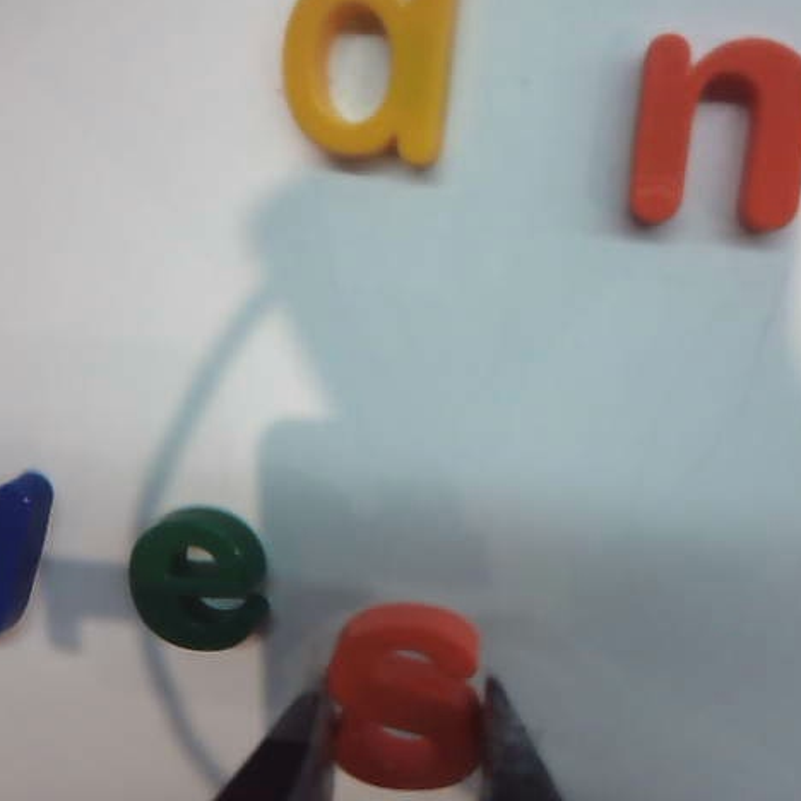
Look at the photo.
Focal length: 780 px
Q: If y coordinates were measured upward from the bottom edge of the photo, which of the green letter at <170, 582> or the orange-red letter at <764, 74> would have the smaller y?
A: the green letter
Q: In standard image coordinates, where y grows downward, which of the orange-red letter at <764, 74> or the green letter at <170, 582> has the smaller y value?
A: the orange-red letter
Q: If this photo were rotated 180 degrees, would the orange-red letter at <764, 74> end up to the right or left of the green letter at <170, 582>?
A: left
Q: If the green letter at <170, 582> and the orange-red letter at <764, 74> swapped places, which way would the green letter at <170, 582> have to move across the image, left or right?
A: right
